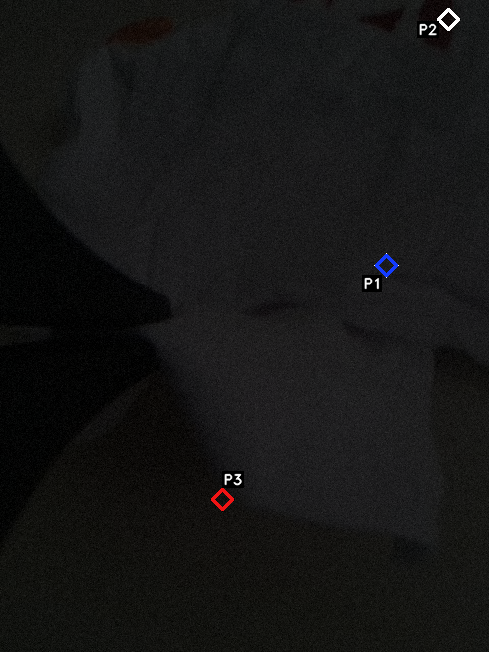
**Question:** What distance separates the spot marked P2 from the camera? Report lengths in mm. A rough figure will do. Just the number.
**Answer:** 228

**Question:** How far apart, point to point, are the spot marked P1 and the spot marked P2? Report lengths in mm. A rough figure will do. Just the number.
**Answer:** 121

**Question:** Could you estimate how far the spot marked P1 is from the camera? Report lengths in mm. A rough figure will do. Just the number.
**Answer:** 203

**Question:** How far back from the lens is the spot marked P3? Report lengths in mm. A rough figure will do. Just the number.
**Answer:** 190

